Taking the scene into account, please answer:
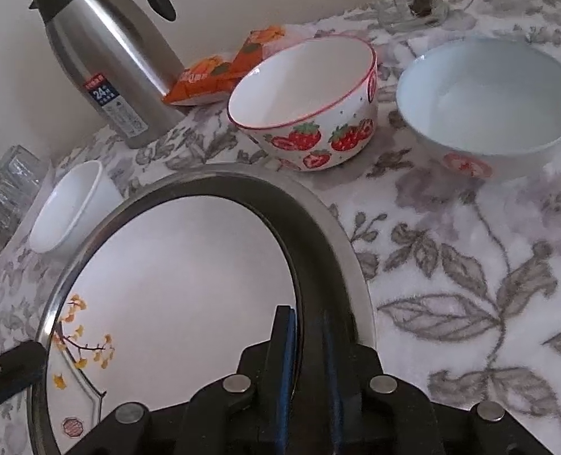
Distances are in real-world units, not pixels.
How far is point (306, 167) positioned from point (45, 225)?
0.295m

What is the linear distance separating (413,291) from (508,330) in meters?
0.056

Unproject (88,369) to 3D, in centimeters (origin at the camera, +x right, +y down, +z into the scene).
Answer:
(-12.8, 9.3, 19.3)

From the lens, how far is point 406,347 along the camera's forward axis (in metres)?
0.161

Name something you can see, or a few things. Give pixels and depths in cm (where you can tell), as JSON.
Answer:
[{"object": "strawberry bowl", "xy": [309, 95], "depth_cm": 28.2}, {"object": "steel plate", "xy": [240, 173], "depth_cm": 18.5}, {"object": "white square bowl", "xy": [70, 210]}, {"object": "steel thermos jug", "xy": [104, 50], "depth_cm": 32.6}, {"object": "floral tablecloth", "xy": [553, 277], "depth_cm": 13.9}, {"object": "pale blue bowl", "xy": [487, 95], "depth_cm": 19.4}]

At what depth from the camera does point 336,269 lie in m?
0.133

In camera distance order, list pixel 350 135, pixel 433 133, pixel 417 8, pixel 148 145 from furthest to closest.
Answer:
pixel 148 145 > pixel 417 8 > pixel 350 135 > pixel 433 133

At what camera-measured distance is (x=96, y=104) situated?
374 millimetres

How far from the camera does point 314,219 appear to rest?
148 mm

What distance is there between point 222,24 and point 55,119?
0.380 metres

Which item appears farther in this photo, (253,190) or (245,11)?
(245,11)

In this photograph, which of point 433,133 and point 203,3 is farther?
point 203,3

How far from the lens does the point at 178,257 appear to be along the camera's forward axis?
0.190 m

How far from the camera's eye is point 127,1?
12.80 inches

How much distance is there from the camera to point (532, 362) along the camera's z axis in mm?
125

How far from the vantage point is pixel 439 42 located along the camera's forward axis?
0.282 metres

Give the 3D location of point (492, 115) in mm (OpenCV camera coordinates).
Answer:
(138, -74, 190)

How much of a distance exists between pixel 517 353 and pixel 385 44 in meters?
0.319
